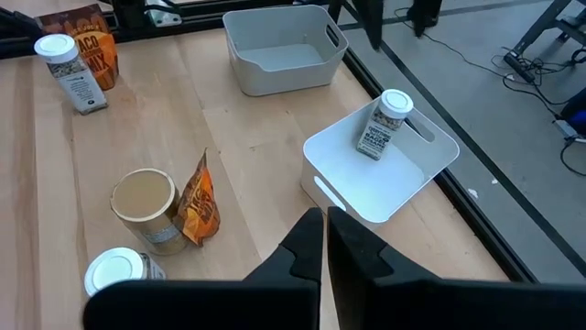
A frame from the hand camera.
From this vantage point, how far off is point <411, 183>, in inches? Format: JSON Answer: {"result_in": 18.1}
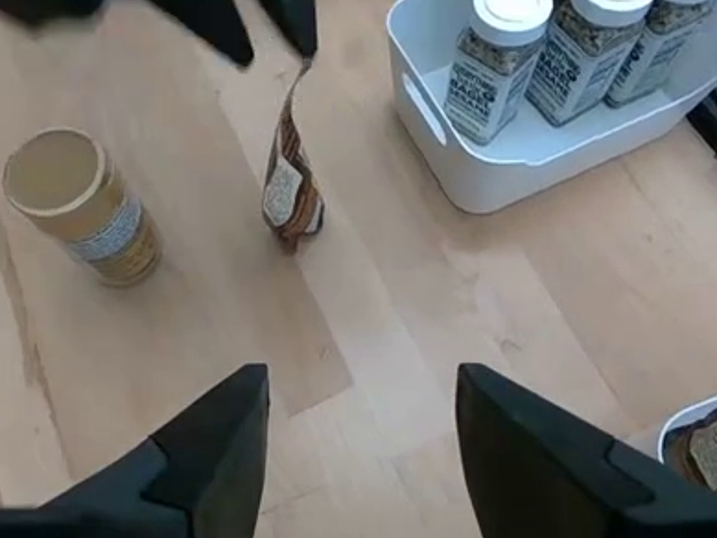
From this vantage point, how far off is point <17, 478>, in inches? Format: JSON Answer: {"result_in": 14.1}
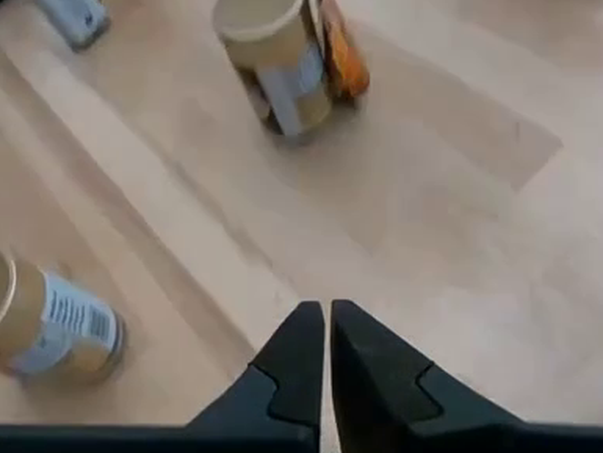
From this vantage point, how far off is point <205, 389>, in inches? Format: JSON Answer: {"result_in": 12.4}
